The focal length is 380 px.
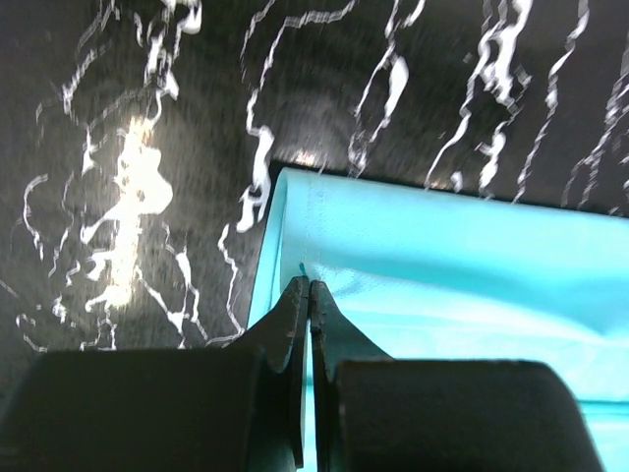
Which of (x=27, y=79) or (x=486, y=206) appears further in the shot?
(x=486, y=206)

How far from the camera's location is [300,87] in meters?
0.179

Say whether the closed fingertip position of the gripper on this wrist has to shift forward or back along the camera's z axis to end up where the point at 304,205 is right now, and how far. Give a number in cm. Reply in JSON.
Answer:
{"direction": "forward", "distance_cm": 4.5}

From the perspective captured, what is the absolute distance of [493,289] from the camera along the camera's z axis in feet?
0.792

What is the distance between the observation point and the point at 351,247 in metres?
0.207

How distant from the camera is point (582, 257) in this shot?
24.4 centimetres

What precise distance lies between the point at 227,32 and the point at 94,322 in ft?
0.513

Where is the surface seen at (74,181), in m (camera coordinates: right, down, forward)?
(-0.110, -0.026, 0.172)

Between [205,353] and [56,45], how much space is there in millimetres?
177

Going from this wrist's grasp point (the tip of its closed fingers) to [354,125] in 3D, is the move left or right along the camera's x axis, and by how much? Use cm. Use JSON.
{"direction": "right", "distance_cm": 2.1}

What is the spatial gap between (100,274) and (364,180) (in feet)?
0.465

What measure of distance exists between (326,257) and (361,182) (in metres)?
0.044

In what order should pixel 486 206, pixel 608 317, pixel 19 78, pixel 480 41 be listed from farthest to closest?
pixel 608 317 → pixel 486 206 → pixel 480 41 → pixel 19 78

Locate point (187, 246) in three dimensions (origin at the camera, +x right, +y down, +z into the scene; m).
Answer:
(-0.065, 0.003, 0.194)

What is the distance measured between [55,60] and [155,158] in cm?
5.3

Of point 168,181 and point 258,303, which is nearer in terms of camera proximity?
point 168,181

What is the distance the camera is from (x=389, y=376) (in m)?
0.033

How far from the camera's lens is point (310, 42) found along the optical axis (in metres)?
0.174

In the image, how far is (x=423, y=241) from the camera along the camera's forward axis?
216mm

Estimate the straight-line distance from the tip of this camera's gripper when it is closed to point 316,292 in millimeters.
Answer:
24

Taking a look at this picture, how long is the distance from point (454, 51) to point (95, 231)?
0.644ft

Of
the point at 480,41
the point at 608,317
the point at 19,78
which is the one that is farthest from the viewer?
the point at 608,317

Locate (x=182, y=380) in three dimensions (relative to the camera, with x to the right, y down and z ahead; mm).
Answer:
(-11, 12, 32)

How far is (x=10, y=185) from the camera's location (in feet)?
0.549

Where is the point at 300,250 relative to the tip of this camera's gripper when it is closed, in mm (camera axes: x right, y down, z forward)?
(-6, -14, 52)

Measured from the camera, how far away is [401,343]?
9.53 inches

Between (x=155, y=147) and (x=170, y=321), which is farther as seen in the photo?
(x=170, y=321)
